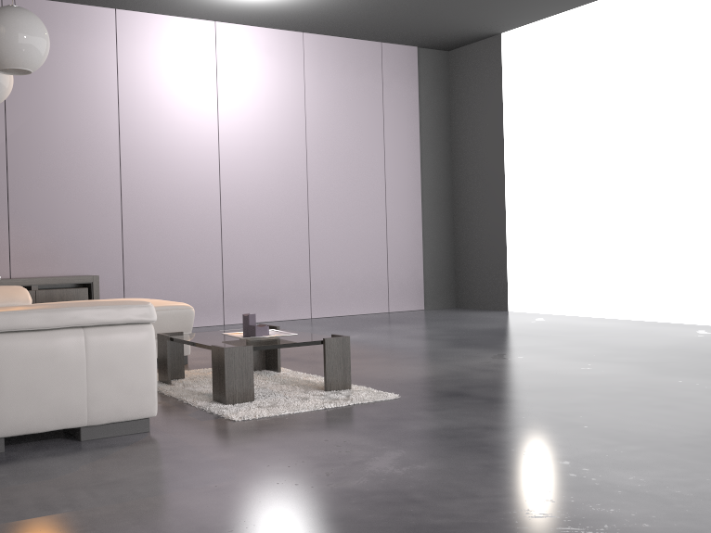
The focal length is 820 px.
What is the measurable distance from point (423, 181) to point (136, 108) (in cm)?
343

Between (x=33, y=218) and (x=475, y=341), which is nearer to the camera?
(x=475, y=341)

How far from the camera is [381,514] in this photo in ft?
7.39

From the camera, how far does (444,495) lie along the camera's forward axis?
7.95 ft

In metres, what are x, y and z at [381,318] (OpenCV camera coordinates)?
(0.27, 0.53, 8.46)

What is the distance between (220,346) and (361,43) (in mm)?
5857

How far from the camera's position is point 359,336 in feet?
22.4

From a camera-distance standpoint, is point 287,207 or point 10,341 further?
point 287,207

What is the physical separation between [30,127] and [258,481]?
5.45m

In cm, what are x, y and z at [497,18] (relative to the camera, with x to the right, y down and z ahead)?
(143, -250, 831)

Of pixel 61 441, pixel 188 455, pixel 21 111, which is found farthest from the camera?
pixel 21 111

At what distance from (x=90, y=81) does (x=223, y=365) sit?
4.49 metres

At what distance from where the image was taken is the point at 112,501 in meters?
2.40

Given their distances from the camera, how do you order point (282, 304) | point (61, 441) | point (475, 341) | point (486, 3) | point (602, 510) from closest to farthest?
point (602, 510) < point (61, 441) < point (475, 341) < point (486, 3) < point (282, 304)

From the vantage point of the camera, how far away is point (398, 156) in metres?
9.23

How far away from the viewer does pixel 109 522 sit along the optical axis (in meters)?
2.21

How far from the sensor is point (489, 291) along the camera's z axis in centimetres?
924

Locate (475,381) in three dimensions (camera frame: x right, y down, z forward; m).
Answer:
(0.64, 0.61, 4.43)

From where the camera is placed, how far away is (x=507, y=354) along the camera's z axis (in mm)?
5482

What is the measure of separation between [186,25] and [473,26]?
9.73 feet

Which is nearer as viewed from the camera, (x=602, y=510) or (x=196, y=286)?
(x=602, y=510)

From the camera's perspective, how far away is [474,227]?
370 inches

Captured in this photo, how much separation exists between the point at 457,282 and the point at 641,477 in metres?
7.13
